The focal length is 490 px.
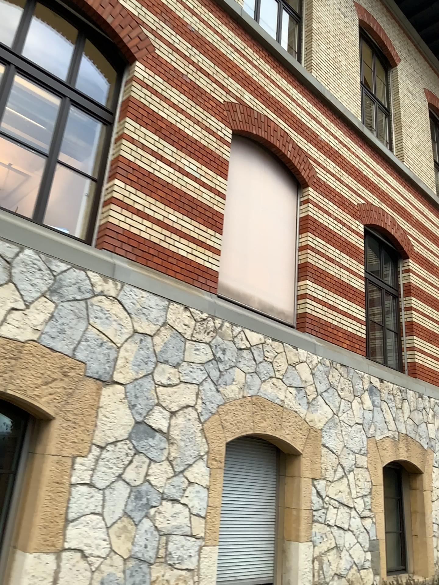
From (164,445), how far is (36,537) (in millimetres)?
1324

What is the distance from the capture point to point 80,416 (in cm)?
403

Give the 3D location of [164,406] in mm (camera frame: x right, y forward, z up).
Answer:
(-517, 4652, -1154)

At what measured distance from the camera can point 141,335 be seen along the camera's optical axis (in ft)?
15.2

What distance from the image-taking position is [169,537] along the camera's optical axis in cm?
438

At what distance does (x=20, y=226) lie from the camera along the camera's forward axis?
411 centimetres

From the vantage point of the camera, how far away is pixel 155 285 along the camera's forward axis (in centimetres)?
491

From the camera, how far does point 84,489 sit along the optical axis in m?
3.93

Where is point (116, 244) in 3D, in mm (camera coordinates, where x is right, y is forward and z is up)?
(-1041, 4961, 427)

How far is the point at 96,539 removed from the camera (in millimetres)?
3889

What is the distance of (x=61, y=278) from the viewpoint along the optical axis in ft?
13.7

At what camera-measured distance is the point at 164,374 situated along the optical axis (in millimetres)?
4730

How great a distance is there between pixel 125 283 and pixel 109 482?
1766mm

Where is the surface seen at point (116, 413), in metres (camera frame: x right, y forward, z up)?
(-0.90, 4.27, -1.12)
